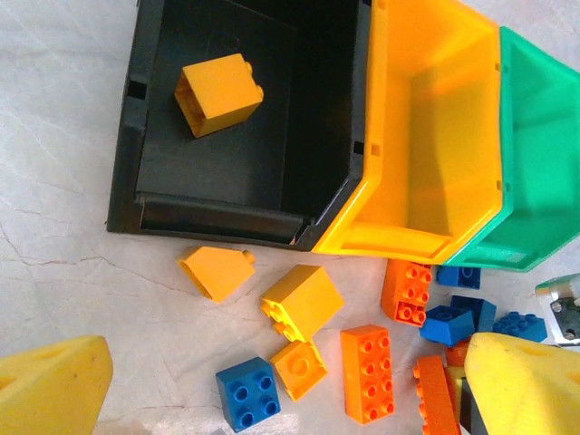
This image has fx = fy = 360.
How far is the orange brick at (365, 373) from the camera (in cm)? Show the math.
Actual size ≈ 3.6 cm
Endpoints: (342, 375), (391, 372)
Size in pixels = √((391 − 342)² + (375 − 372)²) = 49 px
Depth = focal length × actual size ÷ size in pixels = 360 × 3.6 ÷ 49 = 26.4 cm
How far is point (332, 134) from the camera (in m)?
0.213
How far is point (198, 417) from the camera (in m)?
0.218
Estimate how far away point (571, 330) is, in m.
0.217
